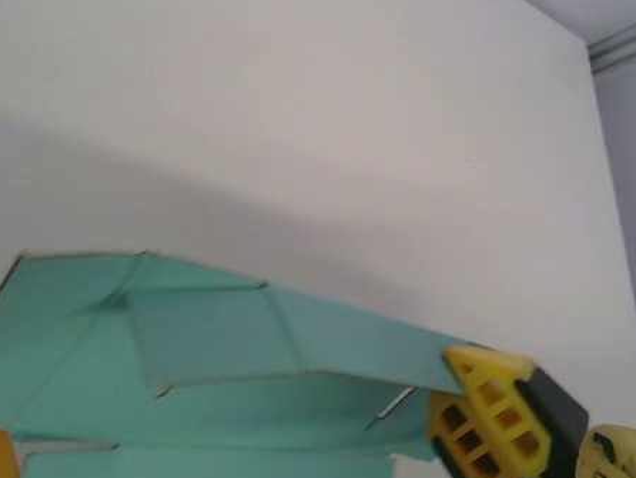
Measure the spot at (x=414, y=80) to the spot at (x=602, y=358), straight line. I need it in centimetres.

36.1 centimetres.

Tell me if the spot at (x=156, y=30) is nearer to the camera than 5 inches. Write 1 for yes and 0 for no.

0

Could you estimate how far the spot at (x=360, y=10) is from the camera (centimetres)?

44.7 centimetres.

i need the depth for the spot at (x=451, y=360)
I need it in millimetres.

257 millimetres.

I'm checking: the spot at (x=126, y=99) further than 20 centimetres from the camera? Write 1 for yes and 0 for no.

1

